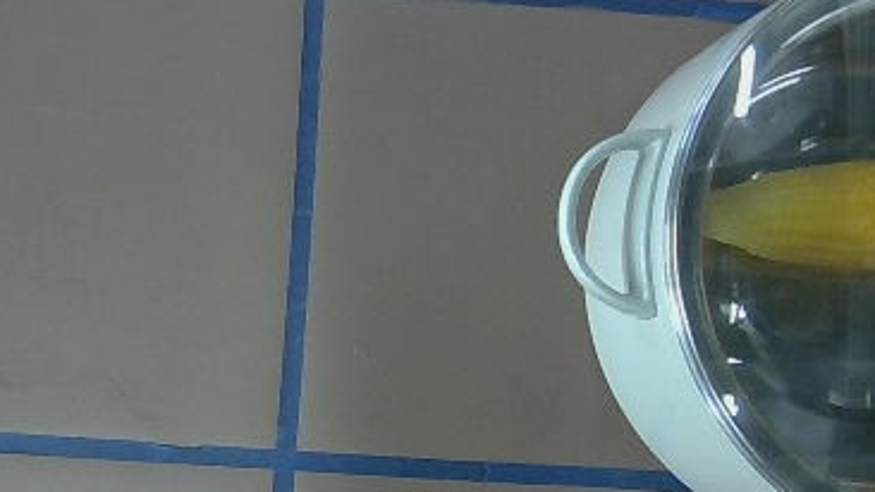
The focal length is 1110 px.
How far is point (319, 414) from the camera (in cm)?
53.8
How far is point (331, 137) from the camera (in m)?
0.548
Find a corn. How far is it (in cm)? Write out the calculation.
Position in the image: (847, 216)
Endpoints: (831, 165), (831, 268)
Apparent size = 268 − 165 = 103 px
Physical size ≈ 4.4 cm
Distance = focal length × physical size / apparent size = 1110 × 4.4 / 103 = 47.4 cm
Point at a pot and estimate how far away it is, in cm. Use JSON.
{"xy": [830, 259], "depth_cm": 47.4}
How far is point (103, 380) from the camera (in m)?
0.536
